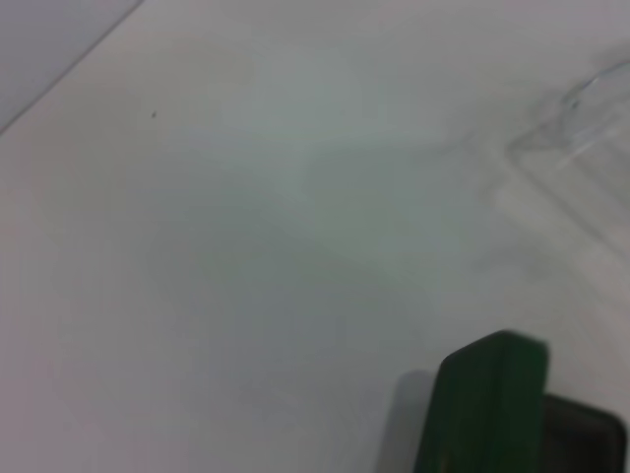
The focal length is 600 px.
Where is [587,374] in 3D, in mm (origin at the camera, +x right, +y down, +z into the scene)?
(126, 62, 275)

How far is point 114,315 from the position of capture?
30.4 centimetres

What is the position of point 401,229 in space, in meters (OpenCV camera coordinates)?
(0.048, -0.005, 0.313)

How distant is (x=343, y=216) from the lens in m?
0.319

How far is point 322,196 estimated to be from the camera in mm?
325

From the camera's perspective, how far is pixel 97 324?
0.995ft

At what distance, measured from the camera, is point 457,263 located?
0.303 metres

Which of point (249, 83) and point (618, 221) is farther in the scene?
point (249, 83)

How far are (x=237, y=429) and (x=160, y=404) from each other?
0.039 metres

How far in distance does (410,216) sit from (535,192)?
2.61 inches

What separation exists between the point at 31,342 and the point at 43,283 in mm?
31

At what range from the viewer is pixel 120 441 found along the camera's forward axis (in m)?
0.278

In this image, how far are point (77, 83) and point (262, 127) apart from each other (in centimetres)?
12.2

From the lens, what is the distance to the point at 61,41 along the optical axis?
0.368m

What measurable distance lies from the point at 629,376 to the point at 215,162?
0.769 feet

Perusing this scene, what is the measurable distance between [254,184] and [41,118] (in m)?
0.140

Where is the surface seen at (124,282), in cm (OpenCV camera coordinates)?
(-9.5, 2.2, 31.1)

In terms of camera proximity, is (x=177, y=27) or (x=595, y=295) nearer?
(x=595, y=295)

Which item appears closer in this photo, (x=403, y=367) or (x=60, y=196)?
(x=403, y=367)

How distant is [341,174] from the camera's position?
1.086 ft

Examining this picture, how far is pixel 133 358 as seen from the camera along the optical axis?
294 mm
